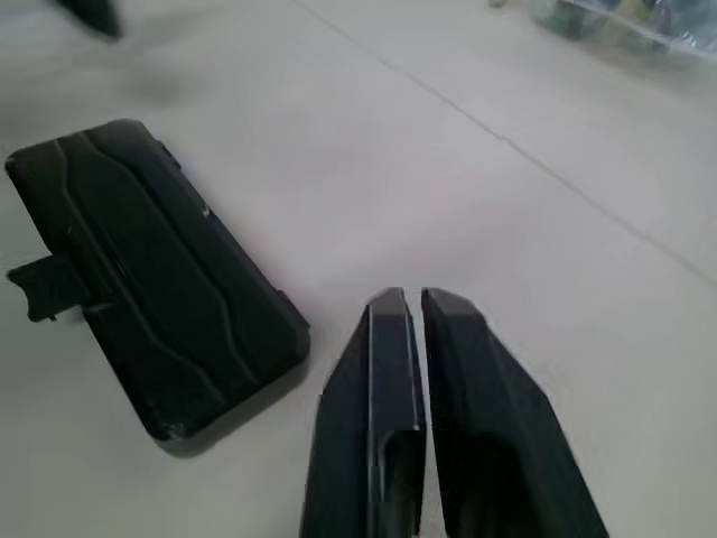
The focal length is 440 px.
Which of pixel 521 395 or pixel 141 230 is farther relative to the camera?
pixel 141 230

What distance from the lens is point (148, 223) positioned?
0.823 feet

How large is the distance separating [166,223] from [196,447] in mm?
125

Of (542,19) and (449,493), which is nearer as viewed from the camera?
(449,493)

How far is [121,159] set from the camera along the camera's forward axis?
280mm

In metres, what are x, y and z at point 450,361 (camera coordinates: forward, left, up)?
(0.068, -0.015, -0.014)

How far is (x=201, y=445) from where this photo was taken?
19.5 centimetres

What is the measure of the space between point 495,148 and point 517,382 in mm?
324

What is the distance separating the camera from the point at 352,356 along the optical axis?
7.2 cm

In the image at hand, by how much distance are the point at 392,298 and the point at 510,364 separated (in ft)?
0.084

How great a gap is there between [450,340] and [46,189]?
278mm

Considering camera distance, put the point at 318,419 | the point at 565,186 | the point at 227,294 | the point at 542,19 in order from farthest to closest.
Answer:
the point at 542,19 → the point at 565,186 → the point at 227,294 → the point at 318,419

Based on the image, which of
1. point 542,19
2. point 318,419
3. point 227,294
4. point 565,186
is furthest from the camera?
point 542,19

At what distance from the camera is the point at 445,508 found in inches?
2.79

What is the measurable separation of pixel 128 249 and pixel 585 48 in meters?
0.472

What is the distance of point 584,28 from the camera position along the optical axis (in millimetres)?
446

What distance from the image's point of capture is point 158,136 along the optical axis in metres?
0.324

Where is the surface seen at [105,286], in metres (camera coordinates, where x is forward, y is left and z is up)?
(0.224, 0.126, -0.009)

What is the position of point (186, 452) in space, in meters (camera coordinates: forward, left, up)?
(0.192, 0.072, -0.080)

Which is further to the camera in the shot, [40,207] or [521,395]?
[40,207]

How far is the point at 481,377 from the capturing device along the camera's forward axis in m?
0.065

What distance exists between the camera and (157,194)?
26.5 centimetres
